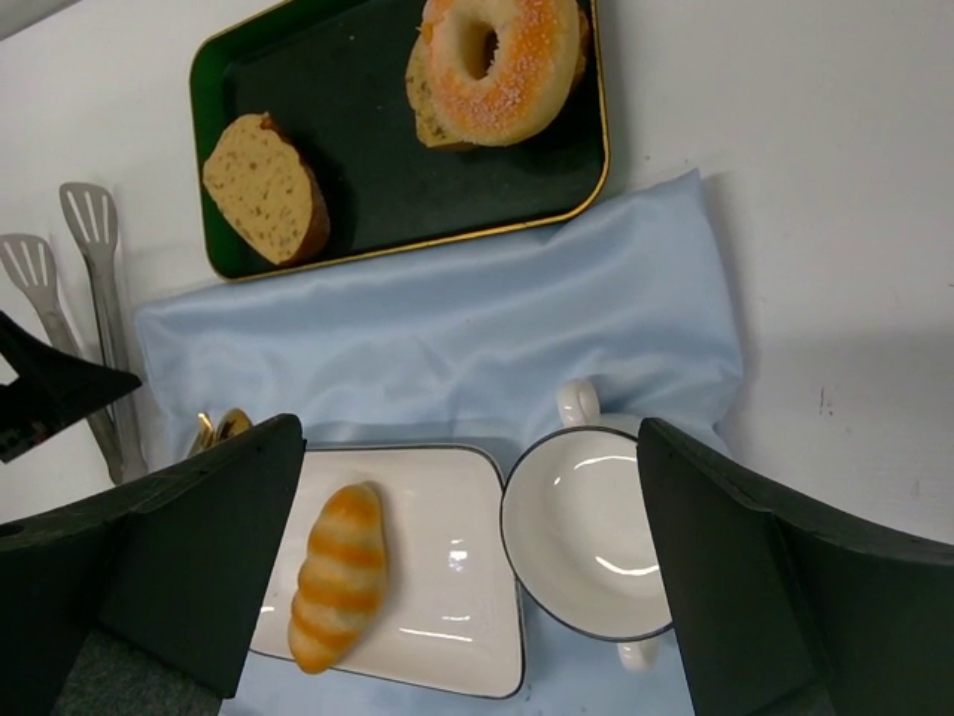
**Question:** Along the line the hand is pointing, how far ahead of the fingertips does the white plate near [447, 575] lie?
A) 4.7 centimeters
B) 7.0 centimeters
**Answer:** A

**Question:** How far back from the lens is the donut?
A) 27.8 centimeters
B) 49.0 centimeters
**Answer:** A

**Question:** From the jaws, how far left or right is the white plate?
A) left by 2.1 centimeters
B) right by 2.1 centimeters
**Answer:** A

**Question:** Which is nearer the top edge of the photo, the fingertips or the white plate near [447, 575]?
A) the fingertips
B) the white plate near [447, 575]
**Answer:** A

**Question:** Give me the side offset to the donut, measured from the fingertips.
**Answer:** Right by 0.9 centimeters

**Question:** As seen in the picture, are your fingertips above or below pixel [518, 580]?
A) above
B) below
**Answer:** A

